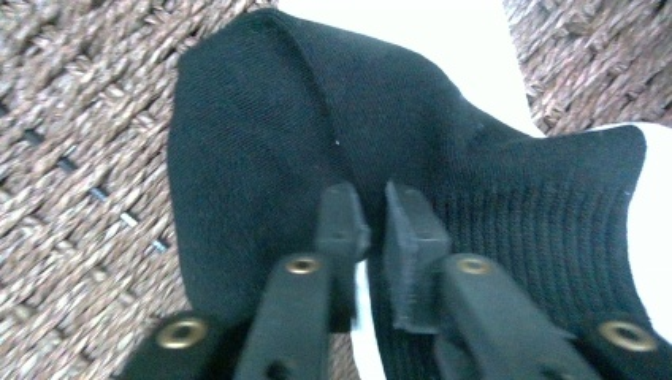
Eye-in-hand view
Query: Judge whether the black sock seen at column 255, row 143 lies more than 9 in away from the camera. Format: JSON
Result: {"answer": false}
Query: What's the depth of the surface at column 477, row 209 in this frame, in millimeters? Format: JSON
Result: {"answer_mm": 95}
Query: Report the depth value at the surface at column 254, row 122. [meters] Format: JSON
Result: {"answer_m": 0.094}
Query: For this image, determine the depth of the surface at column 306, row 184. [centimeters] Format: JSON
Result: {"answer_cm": 9.5}
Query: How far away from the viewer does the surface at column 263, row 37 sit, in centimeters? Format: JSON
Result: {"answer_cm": 9.3}
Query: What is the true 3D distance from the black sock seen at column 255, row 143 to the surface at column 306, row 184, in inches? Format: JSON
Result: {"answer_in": 0.7}
